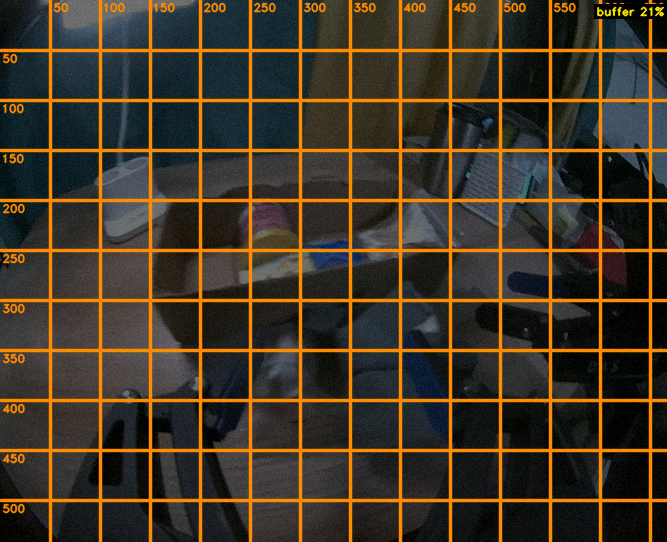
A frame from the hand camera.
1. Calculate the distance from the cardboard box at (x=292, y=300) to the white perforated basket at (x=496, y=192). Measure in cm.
The distance is about 37.4cm.
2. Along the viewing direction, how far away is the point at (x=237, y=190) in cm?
Roughly 22.5cm.
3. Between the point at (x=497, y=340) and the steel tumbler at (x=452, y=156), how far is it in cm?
Somewhere around 29.9cm.
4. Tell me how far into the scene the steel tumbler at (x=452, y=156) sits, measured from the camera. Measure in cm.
36.1cm or so.
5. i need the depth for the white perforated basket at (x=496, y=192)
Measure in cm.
I'd say 34.5cm.
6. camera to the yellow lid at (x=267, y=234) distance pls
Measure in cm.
The camera is 19.9cm from the yellow lid at (x=267, y=234).
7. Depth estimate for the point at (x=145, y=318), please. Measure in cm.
About 18.7cm.
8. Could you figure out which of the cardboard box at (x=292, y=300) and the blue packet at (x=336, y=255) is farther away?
The blue packet is the farther one.
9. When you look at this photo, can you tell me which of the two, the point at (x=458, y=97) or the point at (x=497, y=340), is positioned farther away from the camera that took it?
The point at (x=458, y=97) is farther.
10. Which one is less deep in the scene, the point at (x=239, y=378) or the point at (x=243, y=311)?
It looks like the point at (x=239, y=378) is nearer.
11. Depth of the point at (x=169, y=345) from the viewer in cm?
I'd say 17.6cm.
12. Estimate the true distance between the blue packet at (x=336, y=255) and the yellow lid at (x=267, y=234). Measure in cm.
About 7.2cm.
